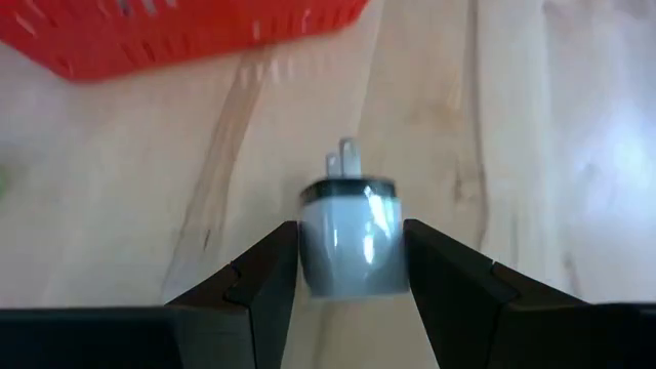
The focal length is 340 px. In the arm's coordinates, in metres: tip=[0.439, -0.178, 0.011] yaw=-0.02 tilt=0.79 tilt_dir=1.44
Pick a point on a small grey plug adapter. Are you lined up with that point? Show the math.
Small grey plug adapter: at (351, 243)
Where the gripper would land, going straight down: (360, 240)
Gap right in the image ≈ -0.005 m
Gap up in the image ≈ -0.003 m
Image right, in the arm's axes = (cos(yaw), sin(yaw)) = (cos(-0.02), sin(-0.02)) = (1.000, -0.020)
Image up, in the arm's axes = (-sin(yaw), cos(yaw)) = (0.020, 1.000)
Move = gap right × image right + gap up × image up = -0.005 × (1.000, -0.020) + (-0.003) × (0.020, 1.000) = (-0.005, -0.003) m
Target = tip + move = (0.439, -0.178) + (-0.005, -0.003) = (0.434, -0.181) m
Length of the move = √((-0.005)² + (-0.003)²) = 0.006 m
Lined up (within 0.02 m)? 0.006 < 0.02, so yes
